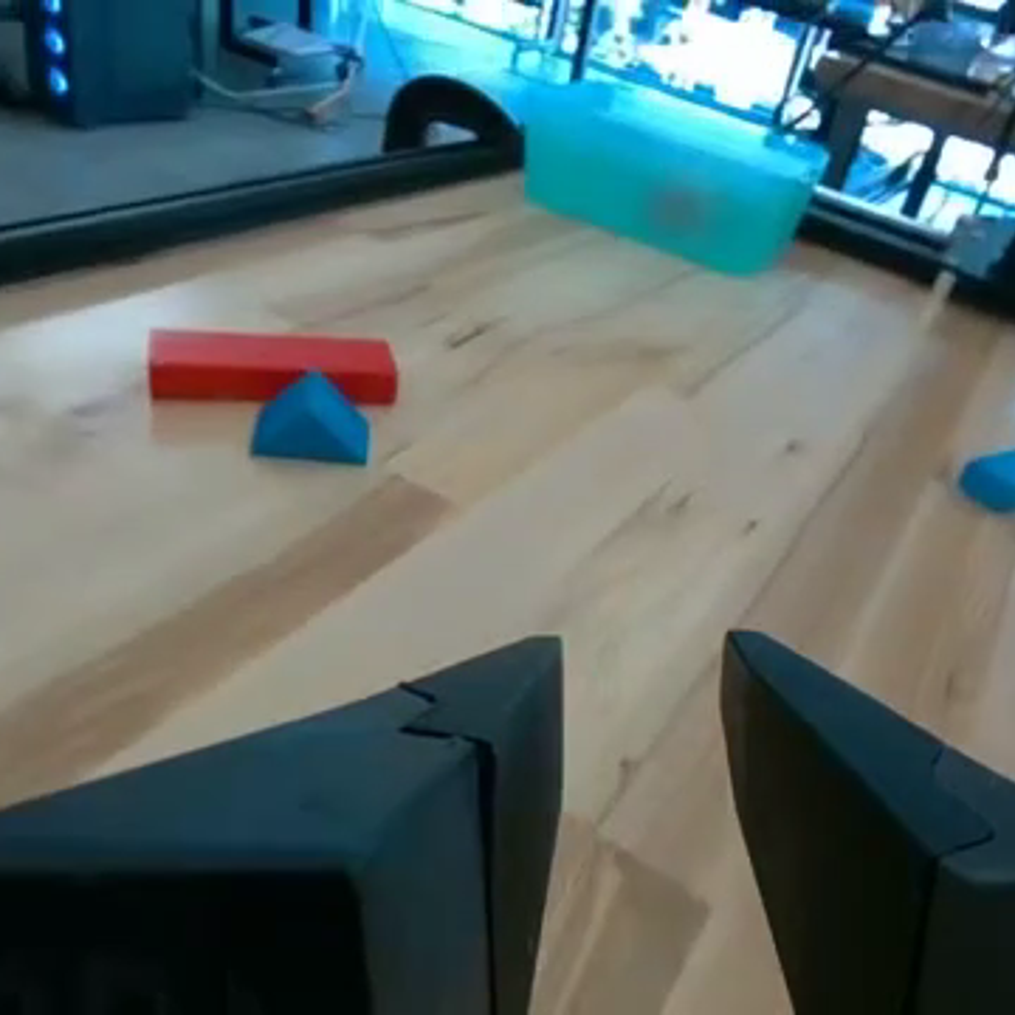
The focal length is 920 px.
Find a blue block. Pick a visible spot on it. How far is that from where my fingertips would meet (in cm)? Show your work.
Where the fingertips would meet: pixel (640, 676), depth: about 11.0 cm
Blue block: pixel (311, 427), depth: about 32.1 cm
Ahead = object depth - fingertip depth = 32.1 - 11.0 = 21.1 cm
Right of the fingertips: about -9.6 cm
Down from the fingertips: about -5.1 cm
Distance = sqrt(ahead^2 + right^2 + down^2) = sqrt(21.1^2 + (-9.6)^2 + (-5.1)^2) = 23.7 cm
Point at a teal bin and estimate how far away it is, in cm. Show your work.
Position in the image: (649, 167)
Edge pixels: (526, 132), (798, 217)
Size in the image = sqrt((798 - 526)^2 + (217 - 132)^2) = 285 px
Actual size: about 18.4 cm
Distance from the camera = focal length * actual size / size in the image = 920 * 18.4 / 285 = 59.4 cm
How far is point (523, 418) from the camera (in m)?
0.381
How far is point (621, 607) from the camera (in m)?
0.296
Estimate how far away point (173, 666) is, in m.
0.239
